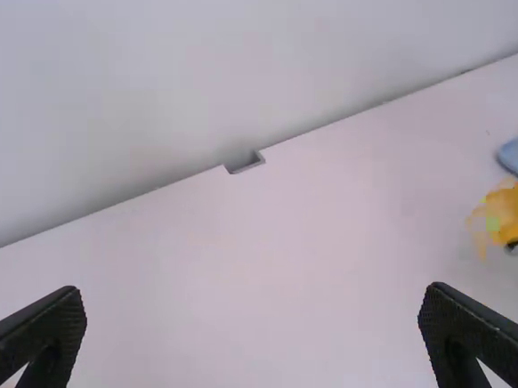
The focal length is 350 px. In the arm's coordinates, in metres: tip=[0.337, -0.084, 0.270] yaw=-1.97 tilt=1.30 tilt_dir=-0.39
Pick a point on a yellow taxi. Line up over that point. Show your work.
Yellow taxi: pixel (510, 213)
Where the gripper would land: below the picture
Error right in the picture ≈ 0.235 m
Error up in the picture ≈ 0.170 m
Picture right, in the arm's axes = (cos(yaw), sin(yaw)) = (cos(-1.97), sin(-1.97)) = (-0.389, -0.921)
Picture up, in the arm's axes = (-sin(yaw), cos(yaw)) = (0.921, -0.389)
Move = error right × picture right + error up × picture up = 0.235 × (-0.389, -0.921) + 0.170 × (0.921, -0.389) = (0.065, -0.283) m
Target = tip + move = (0.337, -0.084) + (0.065, -0.283) = (0.402, -0.367) m
Distance to move = √(0.065² + (-0.283)²) = 0.290 m
Lined up before moving (within 0.02 m)? 0.290 ≥ 0.02, so no
